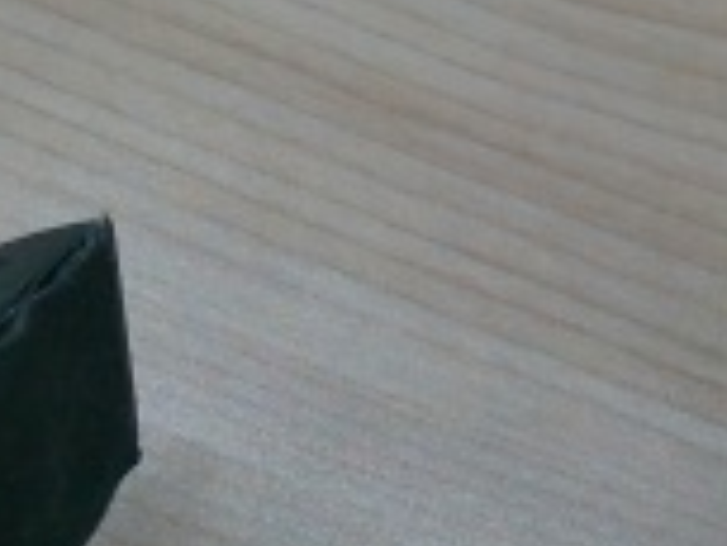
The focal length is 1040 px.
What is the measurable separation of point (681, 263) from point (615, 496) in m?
0.03

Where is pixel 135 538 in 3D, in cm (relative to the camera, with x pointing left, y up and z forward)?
(2.3, -2.7, 11.5)

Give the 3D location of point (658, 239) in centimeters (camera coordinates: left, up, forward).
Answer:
(-3.8, 0.4, 13.0)

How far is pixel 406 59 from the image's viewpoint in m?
0.14

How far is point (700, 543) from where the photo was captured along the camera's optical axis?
0.372 feet

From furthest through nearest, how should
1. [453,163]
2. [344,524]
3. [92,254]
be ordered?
[453,163], [344,524], [92,254]

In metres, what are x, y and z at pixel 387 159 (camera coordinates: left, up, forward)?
(-0.003, 0.015, 0.136)

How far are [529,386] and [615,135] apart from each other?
3.9 centimetres

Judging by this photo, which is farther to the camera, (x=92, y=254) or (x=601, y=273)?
(x=601, y=273)

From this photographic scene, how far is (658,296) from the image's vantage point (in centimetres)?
12.7

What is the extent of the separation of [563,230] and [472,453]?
3.2 centimetres

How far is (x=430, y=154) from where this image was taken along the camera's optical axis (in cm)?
13.6

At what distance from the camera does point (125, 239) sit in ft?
0.43

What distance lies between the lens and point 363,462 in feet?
0.39

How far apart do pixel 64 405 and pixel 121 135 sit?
6.4 centimetres

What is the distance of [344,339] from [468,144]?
32mm

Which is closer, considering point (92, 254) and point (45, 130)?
point (92, 254)

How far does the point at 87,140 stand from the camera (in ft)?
0.45

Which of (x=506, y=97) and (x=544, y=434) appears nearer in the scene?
(x=544, y=434)

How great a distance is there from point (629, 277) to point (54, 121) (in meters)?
0.08

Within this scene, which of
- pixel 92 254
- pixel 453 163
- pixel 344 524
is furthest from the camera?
pixel 453 163

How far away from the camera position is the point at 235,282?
12.8cm

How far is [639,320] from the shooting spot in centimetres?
12.5
